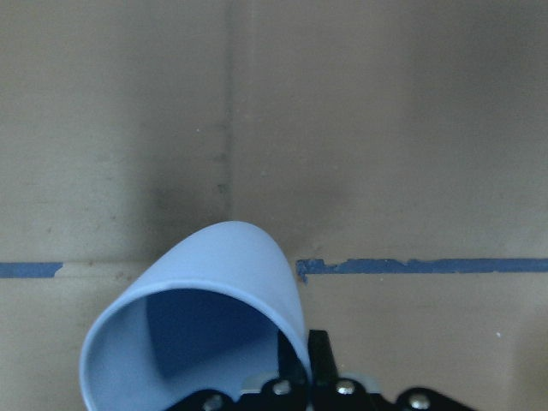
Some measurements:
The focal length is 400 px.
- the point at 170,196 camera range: 25 centimetres
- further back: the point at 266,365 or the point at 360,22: The point at 360,22
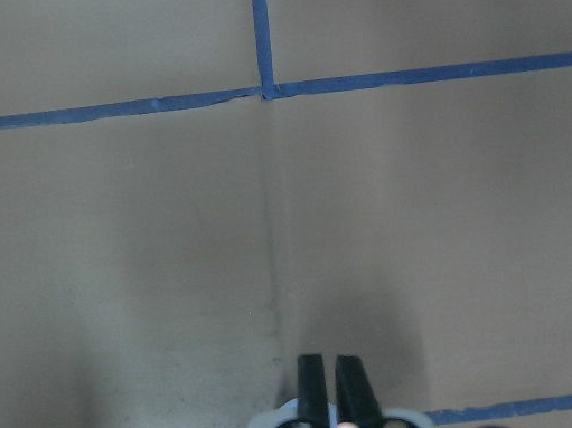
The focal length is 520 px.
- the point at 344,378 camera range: 16 centimetres
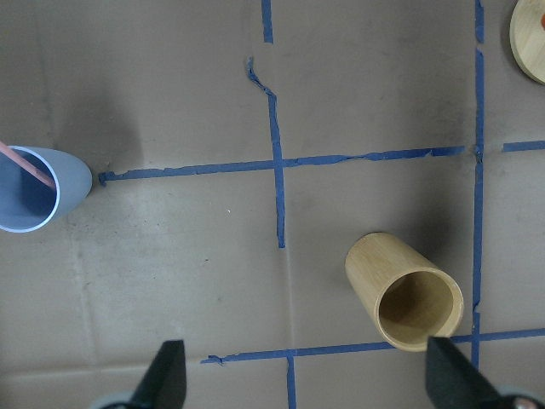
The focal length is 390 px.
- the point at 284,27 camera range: 43 centimetres
